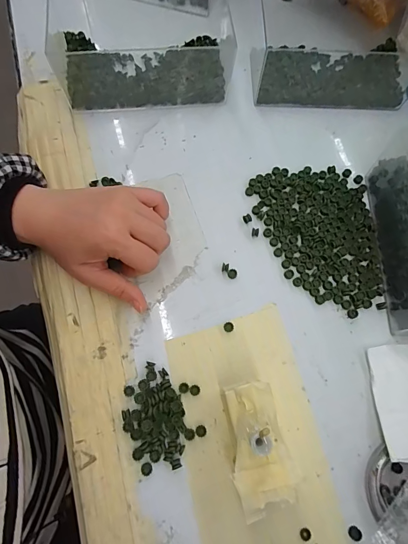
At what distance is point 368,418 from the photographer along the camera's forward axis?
0.287m

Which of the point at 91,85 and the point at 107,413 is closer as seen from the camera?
the point at 107,413

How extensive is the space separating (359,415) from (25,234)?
31.9cm

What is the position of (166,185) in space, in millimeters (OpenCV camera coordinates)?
(-38, -89, 354)

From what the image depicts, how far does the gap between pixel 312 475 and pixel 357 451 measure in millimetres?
43

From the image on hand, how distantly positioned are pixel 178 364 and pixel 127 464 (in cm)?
8.5

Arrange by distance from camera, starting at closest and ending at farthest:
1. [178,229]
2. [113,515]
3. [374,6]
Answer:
[113,515] < [178,229] < [374,6]

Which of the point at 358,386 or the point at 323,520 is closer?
the point at 323,520

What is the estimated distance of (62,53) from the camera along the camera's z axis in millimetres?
387

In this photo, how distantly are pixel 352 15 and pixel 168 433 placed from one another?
1.787 ft

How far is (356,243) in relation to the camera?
0.337m

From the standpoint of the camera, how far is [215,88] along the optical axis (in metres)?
0.369

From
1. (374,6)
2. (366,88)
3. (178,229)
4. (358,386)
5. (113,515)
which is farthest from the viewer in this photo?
(374,6)

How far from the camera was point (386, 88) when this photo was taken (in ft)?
1.265

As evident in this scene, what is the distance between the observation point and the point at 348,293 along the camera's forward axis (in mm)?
320

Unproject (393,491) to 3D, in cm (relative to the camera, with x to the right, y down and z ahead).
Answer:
(15.1, 17.4, 27.2)

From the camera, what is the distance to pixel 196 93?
374 mm

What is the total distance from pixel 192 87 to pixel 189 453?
0.359 m

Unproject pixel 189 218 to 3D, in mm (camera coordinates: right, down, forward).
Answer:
(-15, -54, 343)

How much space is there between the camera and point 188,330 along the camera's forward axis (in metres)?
0.306

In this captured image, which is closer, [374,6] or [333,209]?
[333,209]

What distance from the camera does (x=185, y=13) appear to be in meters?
0.434

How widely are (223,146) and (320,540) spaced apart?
36.3 cm
